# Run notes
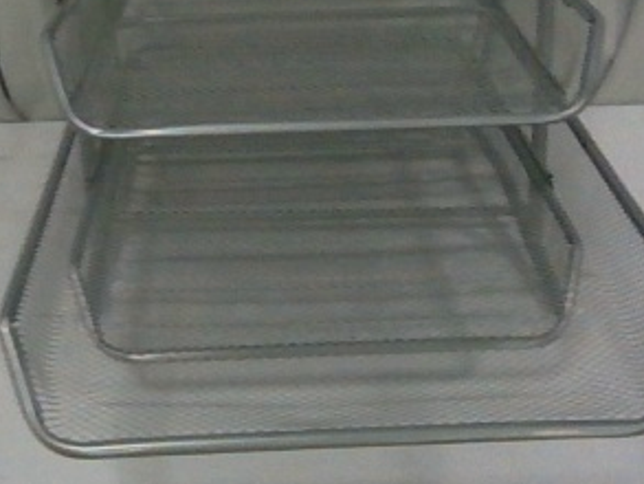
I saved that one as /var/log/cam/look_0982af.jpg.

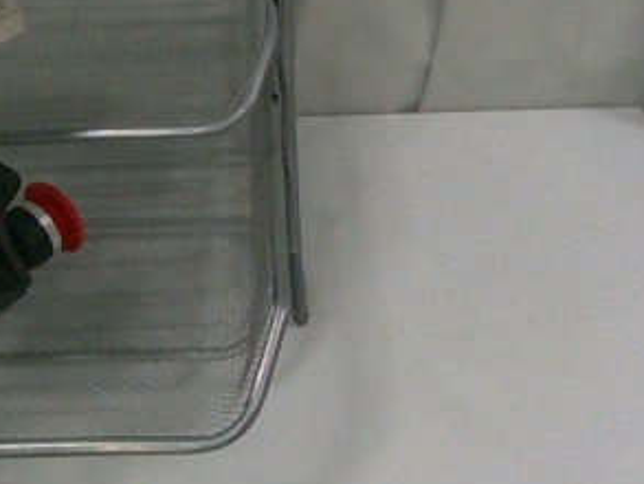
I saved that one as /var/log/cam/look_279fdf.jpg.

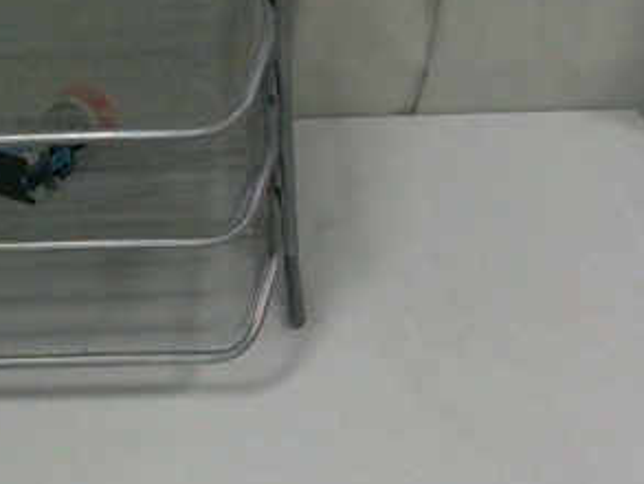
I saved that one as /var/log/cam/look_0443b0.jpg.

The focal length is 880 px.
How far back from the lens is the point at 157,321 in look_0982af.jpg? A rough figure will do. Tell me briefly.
Around 516mm.
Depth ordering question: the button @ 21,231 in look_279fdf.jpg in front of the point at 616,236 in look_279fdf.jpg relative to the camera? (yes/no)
yes
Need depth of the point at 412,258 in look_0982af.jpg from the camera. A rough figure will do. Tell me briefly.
Somewhere near 574mm.
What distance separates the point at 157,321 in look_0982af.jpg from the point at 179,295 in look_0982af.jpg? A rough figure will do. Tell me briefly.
Around 26mm, point to point.
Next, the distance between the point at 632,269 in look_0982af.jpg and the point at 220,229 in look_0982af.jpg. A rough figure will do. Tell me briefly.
roughly 289mm
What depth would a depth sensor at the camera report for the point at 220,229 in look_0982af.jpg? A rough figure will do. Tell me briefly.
Depth: 593mm.
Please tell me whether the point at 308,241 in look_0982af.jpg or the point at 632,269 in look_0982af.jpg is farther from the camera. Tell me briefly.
I'd go with the point at 308,241 in look_0982af.jpg.
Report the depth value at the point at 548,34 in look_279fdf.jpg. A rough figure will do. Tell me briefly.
The depth is 703mm.
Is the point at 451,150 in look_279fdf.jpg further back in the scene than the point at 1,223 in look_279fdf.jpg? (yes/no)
yes
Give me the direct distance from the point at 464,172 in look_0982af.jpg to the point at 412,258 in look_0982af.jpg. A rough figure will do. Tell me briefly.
roughly 117mm
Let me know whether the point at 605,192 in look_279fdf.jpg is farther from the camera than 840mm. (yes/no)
no
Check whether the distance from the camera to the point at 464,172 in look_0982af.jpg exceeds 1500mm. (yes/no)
no
